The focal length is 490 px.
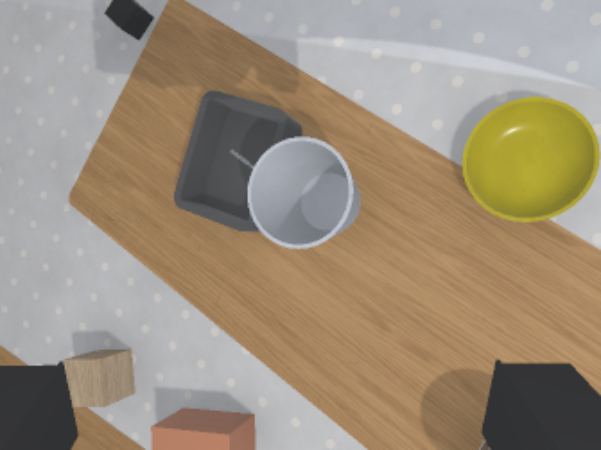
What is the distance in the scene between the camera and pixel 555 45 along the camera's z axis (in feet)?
1.287

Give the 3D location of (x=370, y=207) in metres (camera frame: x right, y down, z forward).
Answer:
(0.061, -0.015, 0.431)

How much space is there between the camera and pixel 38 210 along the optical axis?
0.554 meters

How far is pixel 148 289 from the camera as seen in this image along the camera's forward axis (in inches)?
19.82

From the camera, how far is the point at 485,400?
1.296 feet

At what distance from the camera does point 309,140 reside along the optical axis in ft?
1.180

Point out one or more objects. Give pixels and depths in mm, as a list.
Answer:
- cup [302,192]: 447 mm
- bowl [531,160]: 389 mm
- block [203,440]: 416 mm
- tray [216,162]: 478 mm
- cube [99,377]: 463 mm

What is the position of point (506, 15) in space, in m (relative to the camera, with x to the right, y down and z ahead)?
(0.164, -0.166, 0.404)

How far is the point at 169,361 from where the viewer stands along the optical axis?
0.493m

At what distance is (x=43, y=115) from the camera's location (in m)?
0.554

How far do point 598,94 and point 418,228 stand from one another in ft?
0.540

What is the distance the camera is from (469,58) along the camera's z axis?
41.2 cm
